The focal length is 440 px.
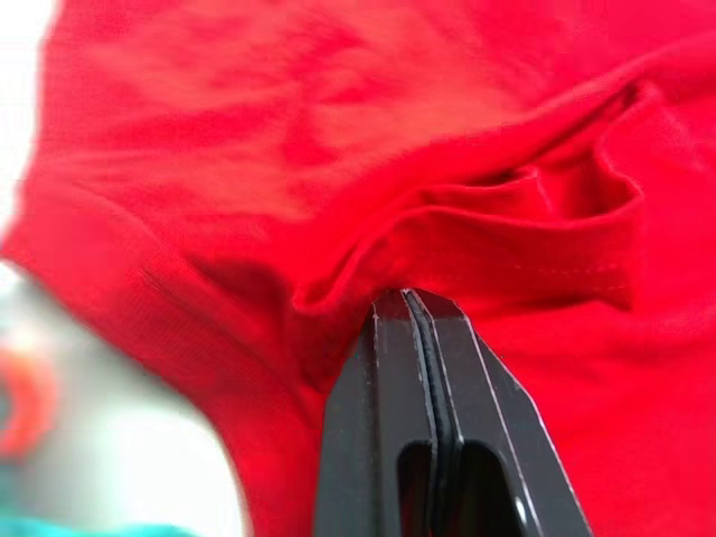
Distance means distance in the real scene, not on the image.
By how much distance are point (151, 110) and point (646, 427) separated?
0.14 metres

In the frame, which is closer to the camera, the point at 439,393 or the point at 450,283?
the point at 439,393

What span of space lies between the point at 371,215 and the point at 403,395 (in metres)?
0.04

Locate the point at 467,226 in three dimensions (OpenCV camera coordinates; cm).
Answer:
(2.3, -0.9, 9.2)

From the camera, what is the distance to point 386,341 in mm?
70

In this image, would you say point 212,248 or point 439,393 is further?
point 212,248

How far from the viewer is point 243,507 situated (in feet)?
0.27

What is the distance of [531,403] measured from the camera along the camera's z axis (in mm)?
62

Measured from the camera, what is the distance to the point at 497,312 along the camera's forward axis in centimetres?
9.4

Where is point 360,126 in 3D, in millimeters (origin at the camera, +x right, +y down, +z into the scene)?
(1, -34, 108)

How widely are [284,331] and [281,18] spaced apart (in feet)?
0.31

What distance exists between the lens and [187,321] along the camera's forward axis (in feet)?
0.29

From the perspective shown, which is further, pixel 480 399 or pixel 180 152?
pixel 180 152

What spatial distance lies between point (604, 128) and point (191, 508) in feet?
0.41

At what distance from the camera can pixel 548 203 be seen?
9.8 cm

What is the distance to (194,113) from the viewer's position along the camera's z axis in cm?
11.7

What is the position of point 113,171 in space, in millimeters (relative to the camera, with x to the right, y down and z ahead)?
(-61, -24, 108)

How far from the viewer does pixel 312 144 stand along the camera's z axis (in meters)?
0.11

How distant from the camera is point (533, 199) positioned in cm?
9.6

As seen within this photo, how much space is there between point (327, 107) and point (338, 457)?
89 millimetres

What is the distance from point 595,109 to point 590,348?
0.191 ft
